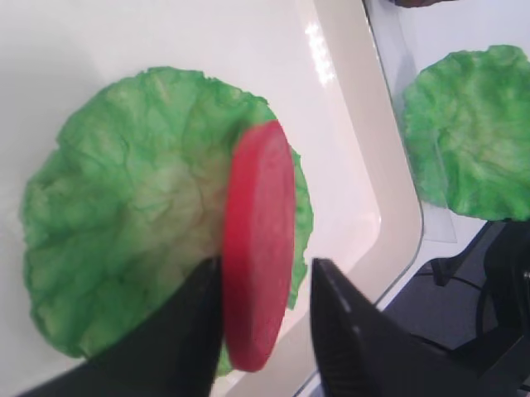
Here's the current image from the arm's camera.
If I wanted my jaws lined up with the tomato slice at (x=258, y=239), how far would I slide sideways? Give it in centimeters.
left by 0.3
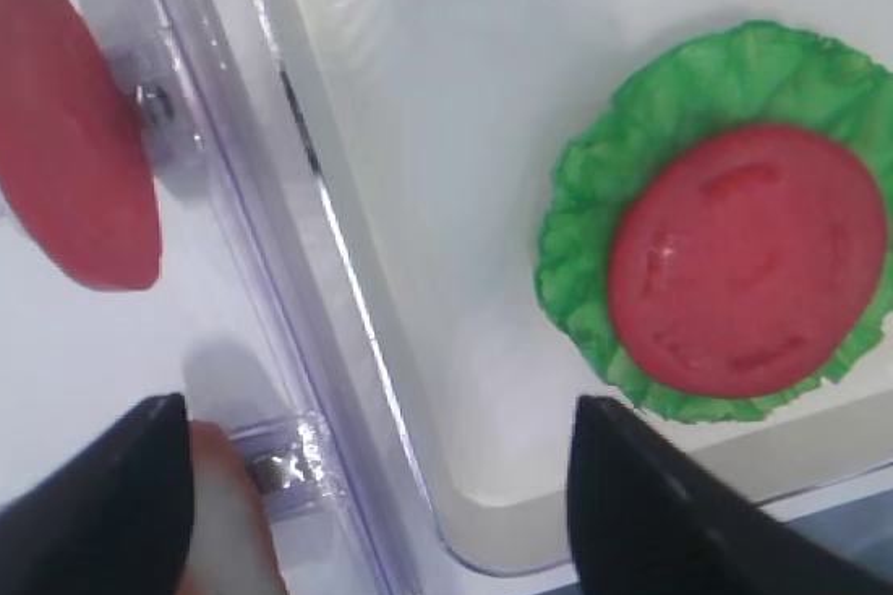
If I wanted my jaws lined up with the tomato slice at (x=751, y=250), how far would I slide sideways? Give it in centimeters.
right by 10.7
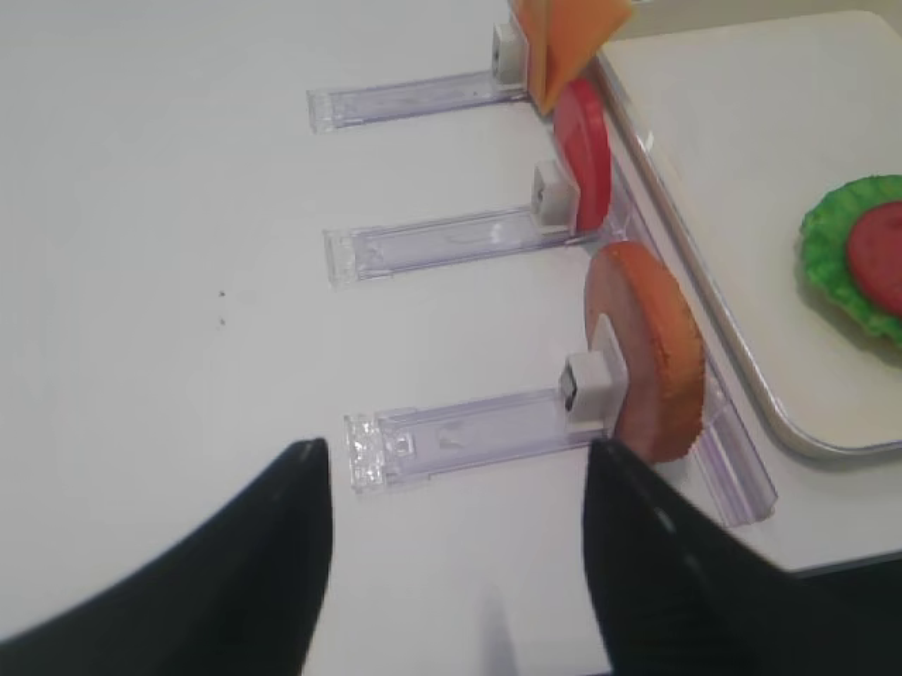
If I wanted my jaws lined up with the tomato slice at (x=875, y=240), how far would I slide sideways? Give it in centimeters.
right by 22.5
